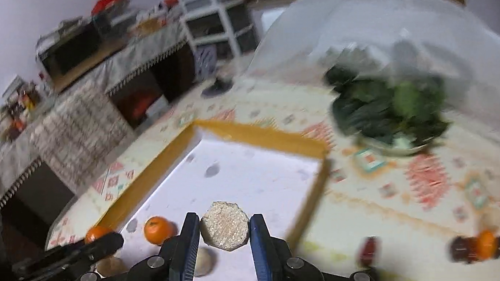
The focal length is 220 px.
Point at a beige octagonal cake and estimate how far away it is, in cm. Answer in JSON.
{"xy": [224, 231], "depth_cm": 11.3}
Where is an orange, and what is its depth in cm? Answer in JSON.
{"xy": [159, 230], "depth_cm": 25.1}
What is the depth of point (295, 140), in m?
0.273
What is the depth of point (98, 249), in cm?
15.9
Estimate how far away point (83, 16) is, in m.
1.241
